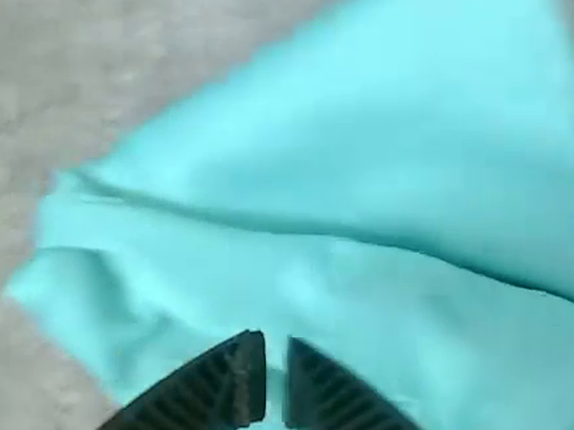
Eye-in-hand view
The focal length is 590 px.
distance camera to the teal shirt at [398, 240] (cm): 15.3
the spot at pixel [373, 136] camera range (cm): 14.9
sensor-to-spot at pixel [32, 19] distance (cm): 15.4
the spot at pixel [203, 229] z distance from camera (cm): 15.2
the spot at pixel [52, 371] distance to camera (cm): 19.9
point-to-point distance the teal shirt at [398, 240]–the spot at pixel [373, 136] (cm): 2.7
camera-to-spot at pixel [434, 151] distance (cm): 15.1
the spot at pixel [151, 175] depth from viewpoint (cm): 15.4
